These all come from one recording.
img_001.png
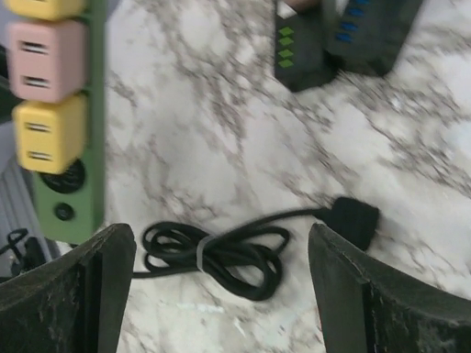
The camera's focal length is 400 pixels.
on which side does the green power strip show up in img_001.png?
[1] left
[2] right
1
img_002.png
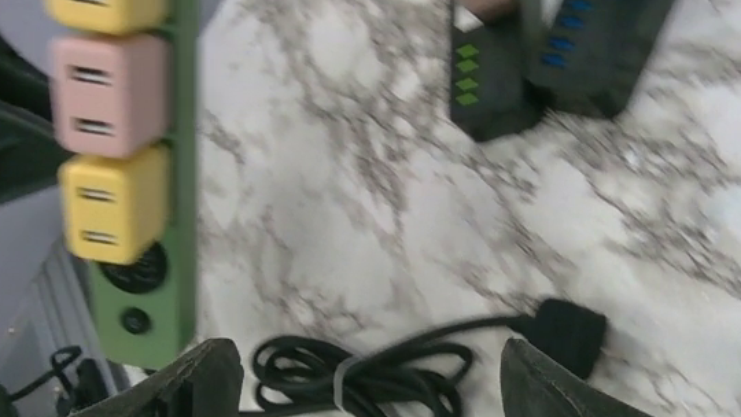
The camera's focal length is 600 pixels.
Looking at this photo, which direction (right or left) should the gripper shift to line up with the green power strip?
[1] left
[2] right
1
